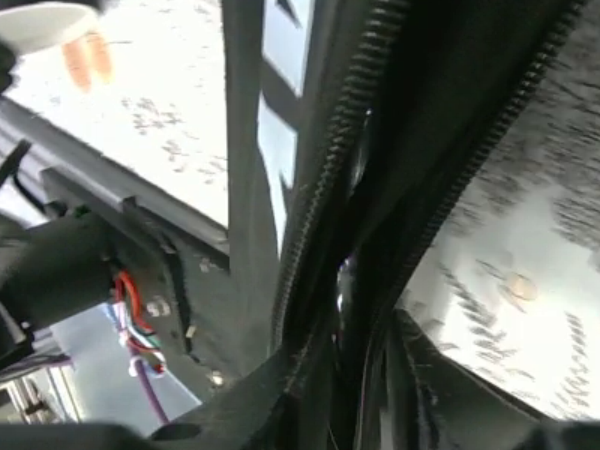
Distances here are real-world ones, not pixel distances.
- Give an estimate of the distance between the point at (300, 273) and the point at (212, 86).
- It's about 13.2 cm.
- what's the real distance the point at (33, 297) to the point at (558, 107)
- Estimated: 32.7 cm.
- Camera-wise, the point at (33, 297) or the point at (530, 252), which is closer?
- The point at (530, 252), it seems.
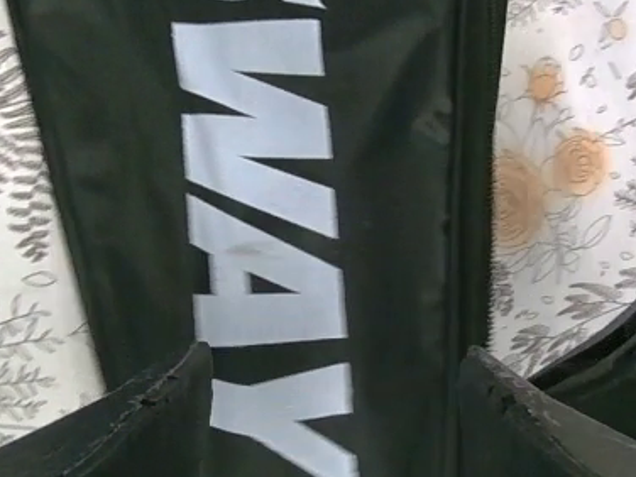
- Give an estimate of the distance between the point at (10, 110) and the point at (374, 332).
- It's about 14.6 cm.
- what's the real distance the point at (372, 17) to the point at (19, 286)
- Estimated: 15.6 cm.
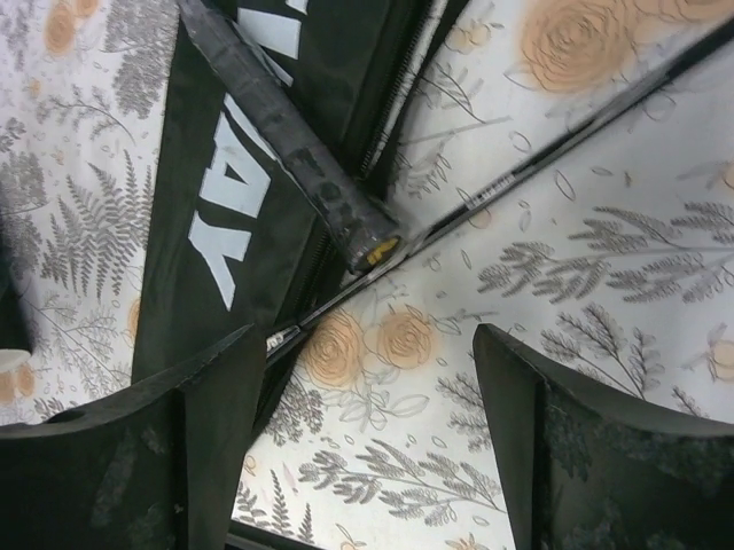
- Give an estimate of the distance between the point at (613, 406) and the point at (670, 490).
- It's about 2.5 cm.
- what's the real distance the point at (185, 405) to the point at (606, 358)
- Estimated: 14.8 cm.
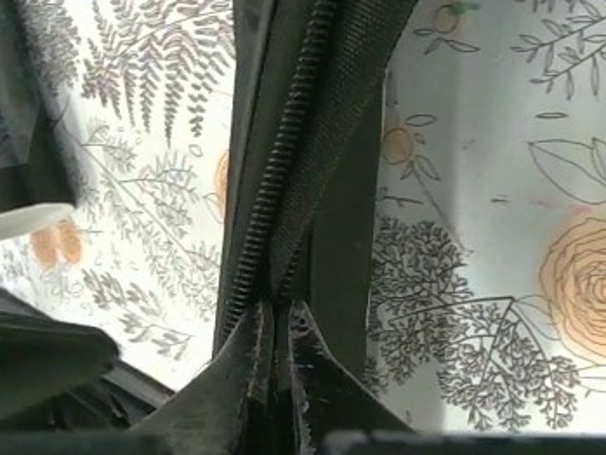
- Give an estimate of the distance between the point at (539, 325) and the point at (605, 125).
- It's about 5.9 cm.
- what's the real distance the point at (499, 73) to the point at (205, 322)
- Estimated: 18.4 cm.
